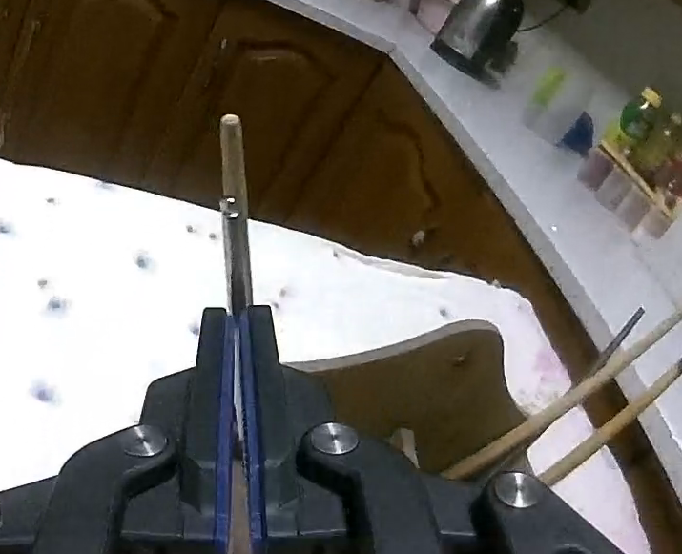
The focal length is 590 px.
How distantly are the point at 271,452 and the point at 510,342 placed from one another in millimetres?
461

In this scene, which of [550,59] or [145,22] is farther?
[550,59]

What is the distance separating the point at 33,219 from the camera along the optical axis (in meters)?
0.319

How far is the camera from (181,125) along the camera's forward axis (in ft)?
3.476

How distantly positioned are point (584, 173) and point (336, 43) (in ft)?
1.848

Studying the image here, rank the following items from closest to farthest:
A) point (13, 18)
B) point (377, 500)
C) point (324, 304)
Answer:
1. point (377, 500)
2. point (324, 304)
3. point (13, 18)

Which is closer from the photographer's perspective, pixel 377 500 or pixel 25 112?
pixel 377 500

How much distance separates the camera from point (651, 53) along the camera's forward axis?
1248 mm

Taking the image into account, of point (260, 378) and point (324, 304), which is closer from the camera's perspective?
point (260, 378)

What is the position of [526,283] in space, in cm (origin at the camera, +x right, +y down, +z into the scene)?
(25.0, 1.7, 78.1)

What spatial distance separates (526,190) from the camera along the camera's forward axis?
864 millimetres

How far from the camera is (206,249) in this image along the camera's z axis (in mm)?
389

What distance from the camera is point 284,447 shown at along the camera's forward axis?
0.082 m

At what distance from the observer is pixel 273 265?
1.354ft

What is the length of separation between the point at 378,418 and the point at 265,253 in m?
0.232

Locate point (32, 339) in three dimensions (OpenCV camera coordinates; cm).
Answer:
(-14.9, 3.6, 26.7)

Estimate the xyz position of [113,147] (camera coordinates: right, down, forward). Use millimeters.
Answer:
(-426, -238, 1042)

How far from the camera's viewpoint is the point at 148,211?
38.3 centimetres

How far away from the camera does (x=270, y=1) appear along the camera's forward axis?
0.952m

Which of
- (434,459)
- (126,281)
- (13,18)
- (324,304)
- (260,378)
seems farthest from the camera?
(13,18)

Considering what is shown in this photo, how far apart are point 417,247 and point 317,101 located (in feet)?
1.141

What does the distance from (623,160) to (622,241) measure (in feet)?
0.710

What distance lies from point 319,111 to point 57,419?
973 mm
